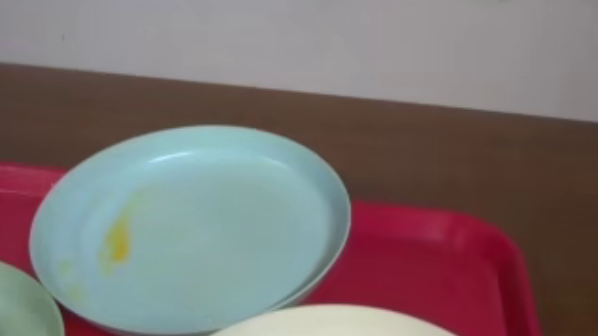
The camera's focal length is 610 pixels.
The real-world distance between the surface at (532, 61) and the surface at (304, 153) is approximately 27.8 centimeters.
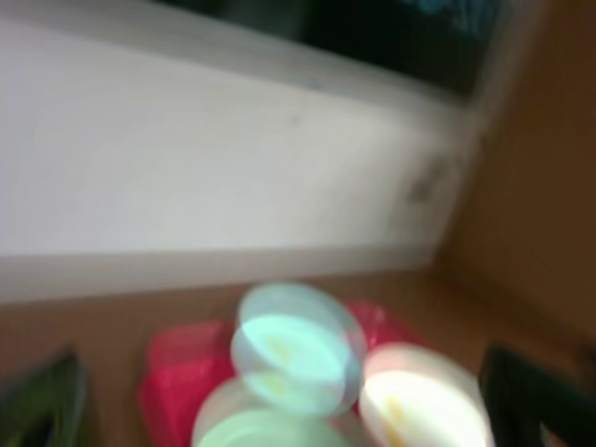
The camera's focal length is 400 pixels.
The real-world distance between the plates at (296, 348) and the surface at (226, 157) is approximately 32.9 centimeters.
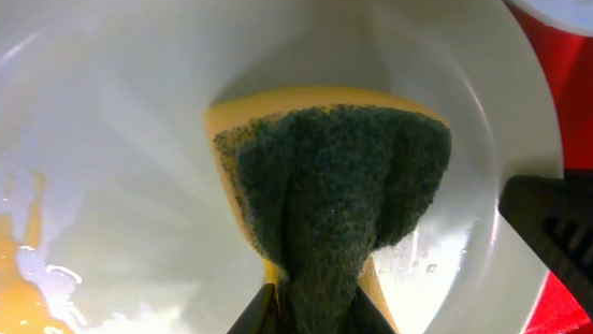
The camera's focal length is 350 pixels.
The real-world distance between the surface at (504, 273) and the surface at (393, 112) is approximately 9.8 centimeters.
